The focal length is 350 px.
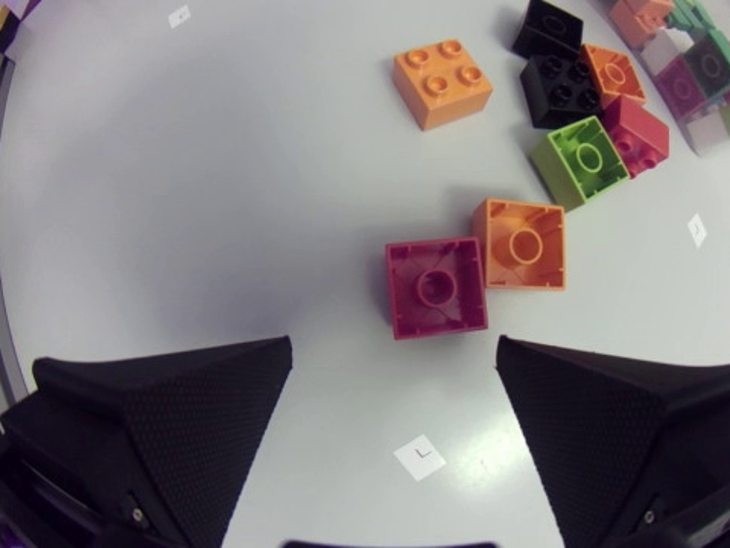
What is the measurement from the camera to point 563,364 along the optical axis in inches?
2.54

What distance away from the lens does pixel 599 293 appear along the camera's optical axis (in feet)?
0.427

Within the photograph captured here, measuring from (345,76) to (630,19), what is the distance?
0.187 m

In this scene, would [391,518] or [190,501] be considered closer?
[190,501]

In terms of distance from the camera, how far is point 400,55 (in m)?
0.124

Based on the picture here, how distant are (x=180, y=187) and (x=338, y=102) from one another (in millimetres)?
84

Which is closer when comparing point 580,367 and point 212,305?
point 580,367

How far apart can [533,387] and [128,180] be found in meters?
0.196

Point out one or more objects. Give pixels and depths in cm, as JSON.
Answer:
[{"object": "magenta brick", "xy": [435, 285], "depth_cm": 11.7}, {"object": "green brick", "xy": [581, 157], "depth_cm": 12.2}, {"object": "orange brick", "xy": [523, 242], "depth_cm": 11.8}]

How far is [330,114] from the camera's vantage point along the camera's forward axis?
0.142 meters

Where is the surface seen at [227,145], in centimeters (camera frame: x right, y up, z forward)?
(-6.5, 5.8, 14.3)

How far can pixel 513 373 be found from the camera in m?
0.090

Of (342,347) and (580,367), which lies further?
(342,347)

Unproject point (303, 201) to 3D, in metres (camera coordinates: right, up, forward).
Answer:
(-0.026, 0.029, 0.139)

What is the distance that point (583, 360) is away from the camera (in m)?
0.061

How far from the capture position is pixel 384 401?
0.131 metres

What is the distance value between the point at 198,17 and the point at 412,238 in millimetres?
193

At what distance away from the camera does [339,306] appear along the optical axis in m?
0.135
